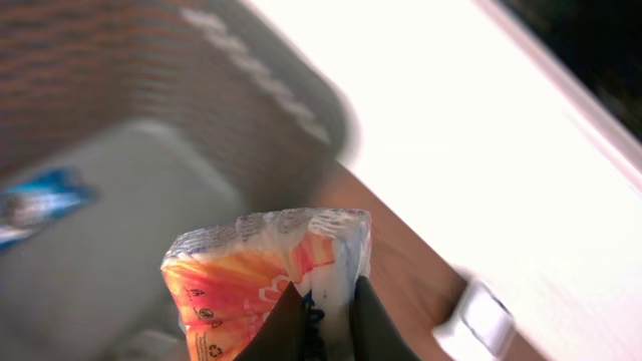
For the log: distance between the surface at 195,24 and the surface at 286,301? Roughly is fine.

around 15 in

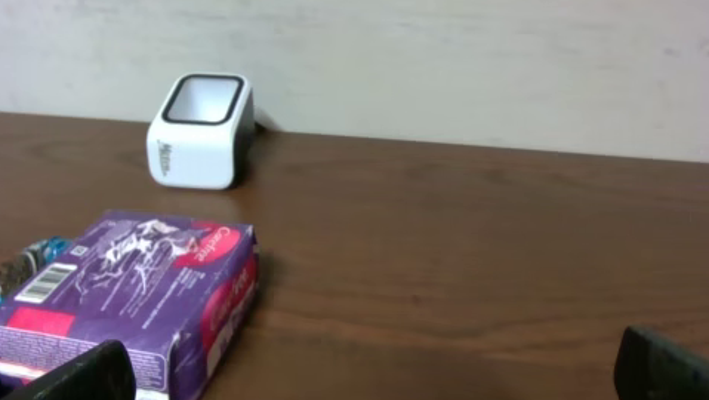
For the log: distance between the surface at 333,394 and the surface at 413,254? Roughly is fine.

around 6 in

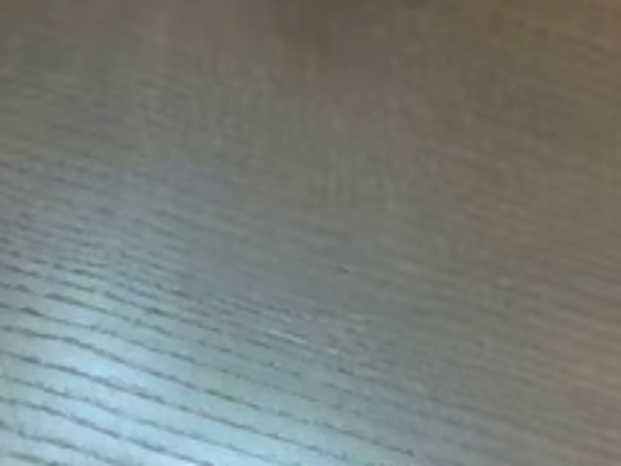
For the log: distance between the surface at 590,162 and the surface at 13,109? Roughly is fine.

around 6 in

